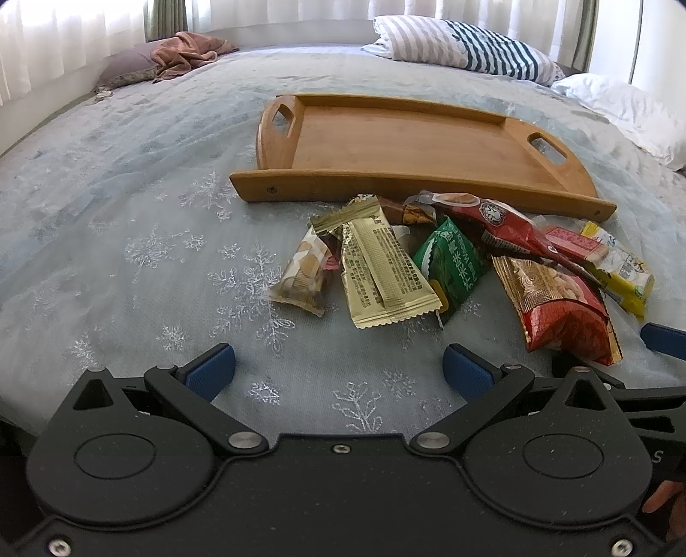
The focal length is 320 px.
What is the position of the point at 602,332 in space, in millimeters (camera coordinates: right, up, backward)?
(146, -35, -133)

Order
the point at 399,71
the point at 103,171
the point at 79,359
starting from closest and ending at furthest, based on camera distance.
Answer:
1. the point at 79,359
2. the point at 103,171
3. the point at 399,71

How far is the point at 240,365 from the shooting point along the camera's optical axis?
143 millimetres

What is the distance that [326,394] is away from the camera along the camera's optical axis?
5.31 inches

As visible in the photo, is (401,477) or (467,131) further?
(467,131)

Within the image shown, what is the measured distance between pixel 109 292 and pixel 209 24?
179.0 cm

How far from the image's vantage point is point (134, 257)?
189mm

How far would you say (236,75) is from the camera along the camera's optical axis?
690mm

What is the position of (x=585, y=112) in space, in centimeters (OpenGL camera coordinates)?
(86.1, 56.0, -77.9)

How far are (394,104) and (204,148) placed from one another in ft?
0.88

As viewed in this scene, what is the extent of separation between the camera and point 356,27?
4.255ft

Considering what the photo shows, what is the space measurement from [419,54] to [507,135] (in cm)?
84.7

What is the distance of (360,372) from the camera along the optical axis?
0.471 feet

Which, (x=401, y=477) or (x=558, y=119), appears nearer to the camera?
(x=401, y=477)

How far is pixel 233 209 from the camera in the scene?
9.14 inches

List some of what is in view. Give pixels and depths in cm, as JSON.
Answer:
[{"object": "wooden tray", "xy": [386, 142], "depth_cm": 32.6}, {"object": "bedspread", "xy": [129, 240], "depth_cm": 20.2}, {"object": "green packet", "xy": [455, 262], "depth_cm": 17.2}, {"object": "gold wrapper", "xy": [382, 270], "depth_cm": 15.1}]

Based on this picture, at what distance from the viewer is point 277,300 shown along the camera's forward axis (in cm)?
16.6
